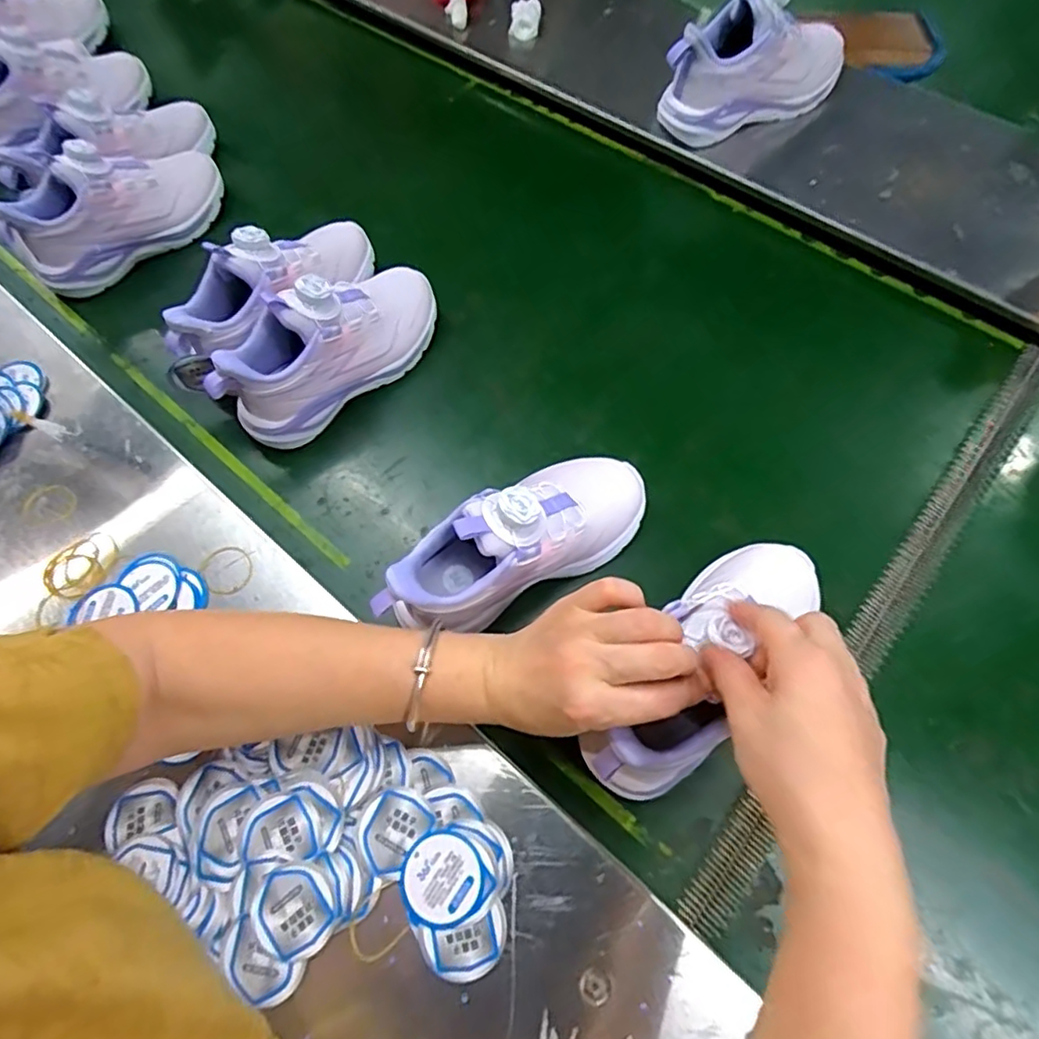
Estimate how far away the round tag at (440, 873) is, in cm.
36.0
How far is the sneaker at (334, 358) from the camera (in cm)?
51.5
